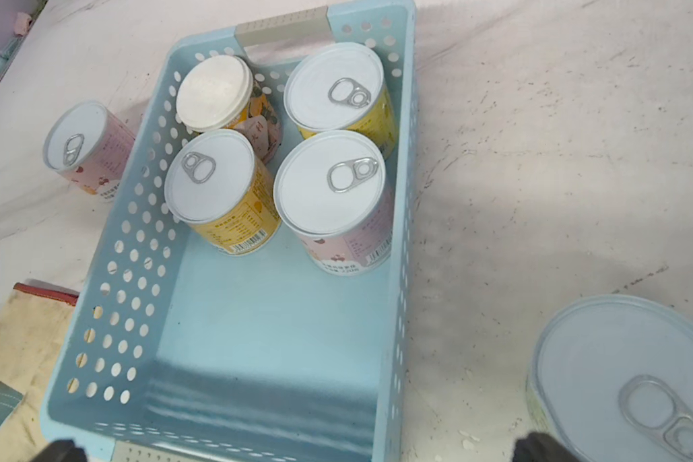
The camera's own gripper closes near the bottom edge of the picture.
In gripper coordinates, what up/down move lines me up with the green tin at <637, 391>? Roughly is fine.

7 centimeters down.

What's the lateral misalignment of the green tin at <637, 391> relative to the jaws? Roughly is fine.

14 centimeters right.

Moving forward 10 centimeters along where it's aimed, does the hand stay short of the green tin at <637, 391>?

No.

